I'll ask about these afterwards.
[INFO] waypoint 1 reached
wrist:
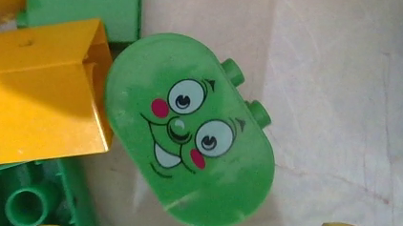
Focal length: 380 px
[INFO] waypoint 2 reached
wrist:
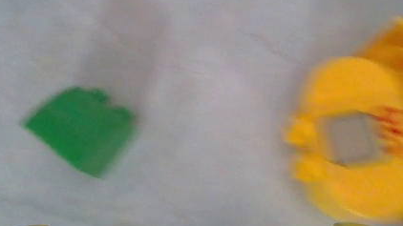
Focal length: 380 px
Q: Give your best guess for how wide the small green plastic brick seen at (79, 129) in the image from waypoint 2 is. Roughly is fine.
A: 4 cm.
